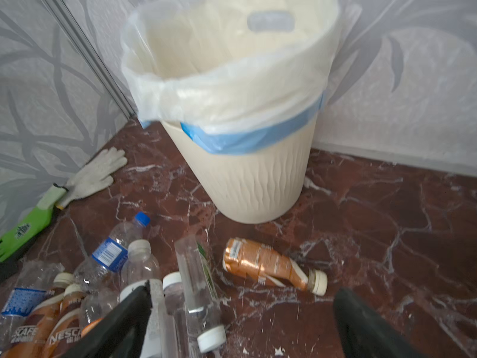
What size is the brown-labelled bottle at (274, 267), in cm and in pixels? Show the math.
Real size ~ 16.7 cm
Endpoints: (223, 250), (327, 285)
Size in the image = sqrt((327 - 223)**2 + (285 - 250)**2) = 110 px
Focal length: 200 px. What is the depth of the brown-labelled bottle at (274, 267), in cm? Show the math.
Distance = focal length * real size / size in the image = 200 * 16.7 / 110 = 30.4 cm
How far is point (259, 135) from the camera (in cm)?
19.8
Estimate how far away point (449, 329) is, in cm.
27.4
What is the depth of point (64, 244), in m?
0.480
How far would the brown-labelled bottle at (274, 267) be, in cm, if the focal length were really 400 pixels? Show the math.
Distance = focal length * real size / size in the image = 400 * 16.7 / 110 = 60.7 cm
